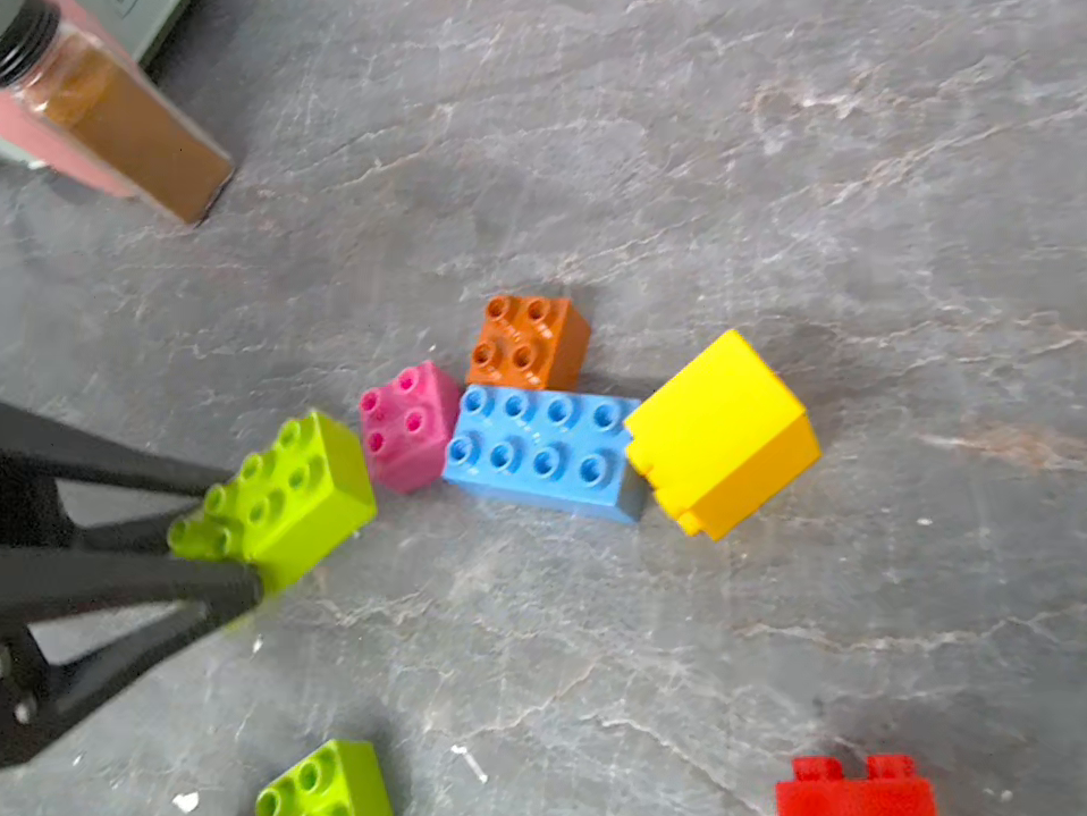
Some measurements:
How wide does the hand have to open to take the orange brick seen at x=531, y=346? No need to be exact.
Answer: about 37 millimeters
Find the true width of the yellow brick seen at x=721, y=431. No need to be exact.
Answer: about 43 millimeters
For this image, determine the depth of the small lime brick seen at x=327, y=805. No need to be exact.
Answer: about 224 millimeters
